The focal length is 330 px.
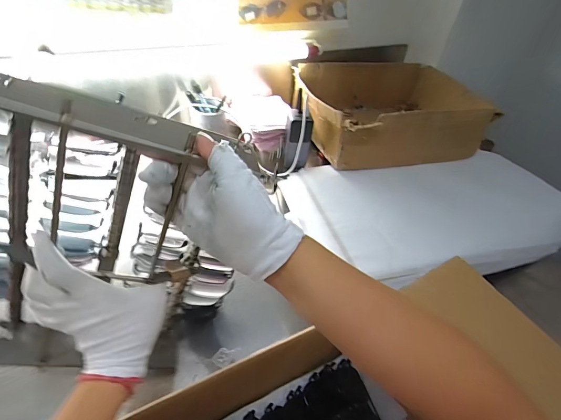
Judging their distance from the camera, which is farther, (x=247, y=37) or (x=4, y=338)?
(x=247, y=37)

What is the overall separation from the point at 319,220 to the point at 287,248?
420 millimetres

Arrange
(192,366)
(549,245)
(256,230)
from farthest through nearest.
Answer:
1. (549,245)
2. (192,366)
3. (256,230)

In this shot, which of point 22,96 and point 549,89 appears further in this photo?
point 549,89

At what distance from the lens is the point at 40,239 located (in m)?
0.278

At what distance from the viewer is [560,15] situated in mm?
1046

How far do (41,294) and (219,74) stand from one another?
768 mm

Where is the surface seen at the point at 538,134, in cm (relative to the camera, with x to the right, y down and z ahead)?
(86.7, -25.5, 110.7)

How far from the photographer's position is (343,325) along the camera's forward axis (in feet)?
0.863

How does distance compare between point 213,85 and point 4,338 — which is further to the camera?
point 213,85

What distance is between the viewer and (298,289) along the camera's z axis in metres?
0.267

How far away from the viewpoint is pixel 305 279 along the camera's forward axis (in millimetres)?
266

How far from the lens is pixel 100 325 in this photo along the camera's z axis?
0.293m

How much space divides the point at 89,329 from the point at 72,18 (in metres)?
0.599

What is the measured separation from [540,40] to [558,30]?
0.186ft

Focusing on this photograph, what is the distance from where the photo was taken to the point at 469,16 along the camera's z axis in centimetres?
134.4

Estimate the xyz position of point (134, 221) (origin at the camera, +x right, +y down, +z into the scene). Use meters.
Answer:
(-0.193, 0.016, 0.434)

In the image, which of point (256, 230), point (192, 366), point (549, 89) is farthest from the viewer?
point (549, 89)

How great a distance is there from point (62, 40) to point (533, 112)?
1391 mm

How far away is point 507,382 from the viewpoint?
0.790ft

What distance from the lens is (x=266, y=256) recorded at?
25.3cm

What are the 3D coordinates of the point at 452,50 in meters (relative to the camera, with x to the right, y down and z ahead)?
(0.744, -0.692, 1.426)

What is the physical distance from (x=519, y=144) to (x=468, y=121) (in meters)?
0.623
